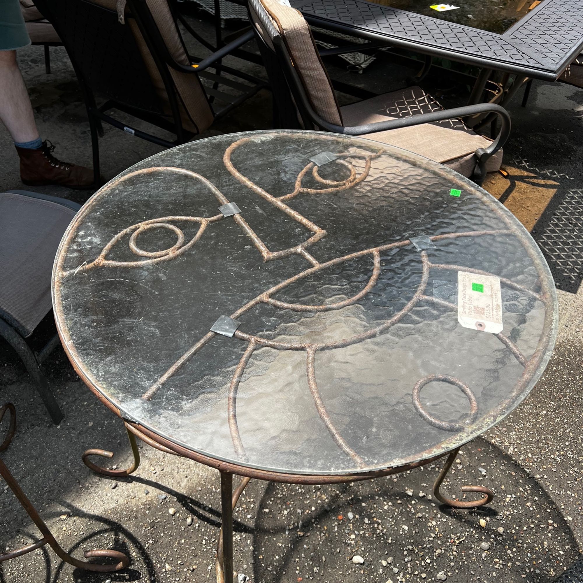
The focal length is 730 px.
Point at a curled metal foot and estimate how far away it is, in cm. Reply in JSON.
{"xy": [464, 488], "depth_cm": 150.9}
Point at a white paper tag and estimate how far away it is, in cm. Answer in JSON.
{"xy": [479, 302], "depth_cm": 123.4}
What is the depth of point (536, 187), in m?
2.443
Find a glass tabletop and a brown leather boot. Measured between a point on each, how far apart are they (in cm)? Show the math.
Glass tabletop: pixel (305, 302), depth ≈ 122.4 cm
Brown leather boot: pixel (51, 169), depth ≈ 227.7 cm
Gap across the image ≈ 86.6 cm
Depth gap = 227.7 − 122.4 = 105.3 cm
Total distance = √(gap across the image² + depth gap²) = √(86.6² + 105.3²) = 136.3 cm
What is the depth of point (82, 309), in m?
1.196
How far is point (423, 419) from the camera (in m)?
1.087
